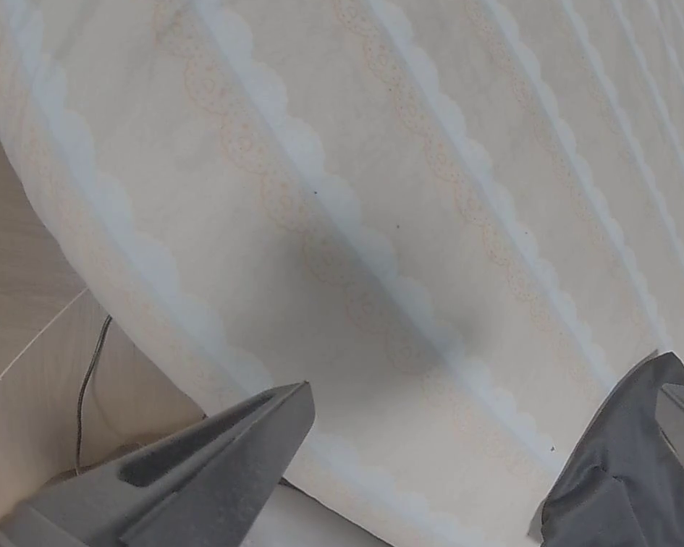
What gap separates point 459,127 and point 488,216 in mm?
51

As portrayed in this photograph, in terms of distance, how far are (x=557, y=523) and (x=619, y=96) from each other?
12.74 inches

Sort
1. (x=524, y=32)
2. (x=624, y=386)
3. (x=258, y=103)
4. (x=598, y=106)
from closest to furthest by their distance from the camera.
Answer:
(x=258, y=103), (x=524, y=32), (x=598, y=106), (x=624, y=386)

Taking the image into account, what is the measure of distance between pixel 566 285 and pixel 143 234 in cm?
22.9

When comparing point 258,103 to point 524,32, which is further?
point 524,32

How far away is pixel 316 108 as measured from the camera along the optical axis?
160 mm

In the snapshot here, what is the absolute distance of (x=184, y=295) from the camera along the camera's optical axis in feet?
0.51

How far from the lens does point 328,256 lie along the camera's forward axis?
0.551 ft

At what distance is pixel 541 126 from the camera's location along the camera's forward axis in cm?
19.7

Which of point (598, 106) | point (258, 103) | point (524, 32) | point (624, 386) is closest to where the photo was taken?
point (258, 103)

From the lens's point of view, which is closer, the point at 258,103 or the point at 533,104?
the point at 258,103

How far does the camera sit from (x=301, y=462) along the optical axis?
6.91 inches

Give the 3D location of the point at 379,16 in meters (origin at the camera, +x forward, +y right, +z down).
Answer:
(0.163, 0.011, -0.126)

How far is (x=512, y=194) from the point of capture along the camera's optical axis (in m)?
0.19

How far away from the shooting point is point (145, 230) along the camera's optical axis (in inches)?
5.89

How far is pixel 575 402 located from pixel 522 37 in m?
0.25

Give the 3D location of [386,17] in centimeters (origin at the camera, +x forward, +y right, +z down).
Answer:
(16.3, 1.4, -12.7)

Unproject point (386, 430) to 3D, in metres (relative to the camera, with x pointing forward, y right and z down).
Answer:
(0.182, 0.018, 0.077)

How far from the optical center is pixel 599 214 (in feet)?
0.71

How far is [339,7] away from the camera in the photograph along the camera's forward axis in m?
0.16

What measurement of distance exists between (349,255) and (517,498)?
0.19m

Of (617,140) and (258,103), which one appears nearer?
(258,103)

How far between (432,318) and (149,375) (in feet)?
0.42
